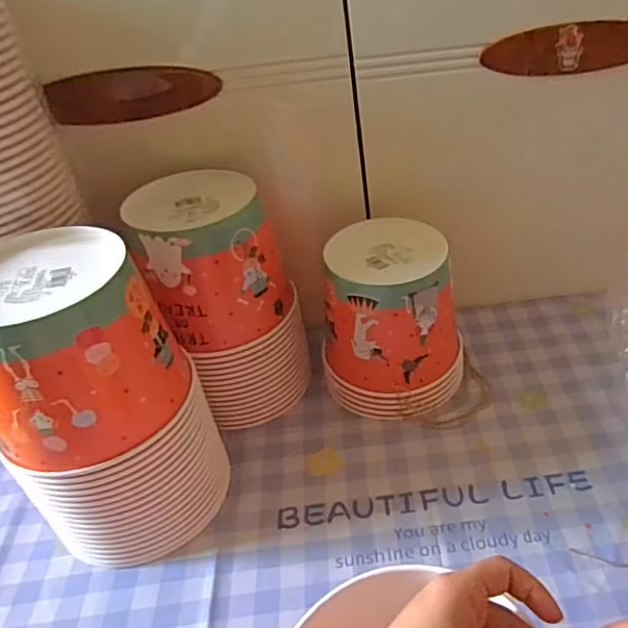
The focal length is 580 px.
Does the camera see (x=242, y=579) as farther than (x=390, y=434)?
No

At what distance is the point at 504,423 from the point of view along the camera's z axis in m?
0.619

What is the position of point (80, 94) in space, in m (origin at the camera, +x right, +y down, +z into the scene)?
(-0.229, -0.219, 0.623)

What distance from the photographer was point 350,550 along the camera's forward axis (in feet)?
1.742

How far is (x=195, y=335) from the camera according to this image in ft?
1.966

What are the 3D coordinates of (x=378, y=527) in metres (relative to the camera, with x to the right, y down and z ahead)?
(0.062, 0.202, 0.545)

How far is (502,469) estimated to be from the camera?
0.572 m

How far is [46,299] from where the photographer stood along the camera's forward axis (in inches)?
17.63

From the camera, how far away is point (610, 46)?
0.575 meters

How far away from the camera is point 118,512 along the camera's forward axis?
20.70 inches

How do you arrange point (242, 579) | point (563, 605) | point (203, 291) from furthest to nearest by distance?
point (203, 291) > point (242, 579) > point (563, 605)

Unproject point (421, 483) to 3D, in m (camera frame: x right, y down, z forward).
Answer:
(0.109, 0.171, 0.574)

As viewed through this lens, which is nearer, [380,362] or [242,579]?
[242,579]

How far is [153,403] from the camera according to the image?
0.491 m

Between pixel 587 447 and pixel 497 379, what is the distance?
132 mm

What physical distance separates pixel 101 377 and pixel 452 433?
0.357 m

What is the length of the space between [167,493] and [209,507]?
0.054 m

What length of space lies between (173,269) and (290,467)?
235 mm

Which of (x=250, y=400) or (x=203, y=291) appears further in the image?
(x=250, y=400)

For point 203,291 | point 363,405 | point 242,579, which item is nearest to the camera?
point 242,579

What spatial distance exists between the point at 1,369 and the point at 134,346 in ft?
0.283

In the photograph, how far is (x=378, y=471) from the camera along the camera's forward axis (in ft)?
1.949

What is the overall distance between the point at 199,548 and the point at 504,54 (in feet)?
1.879
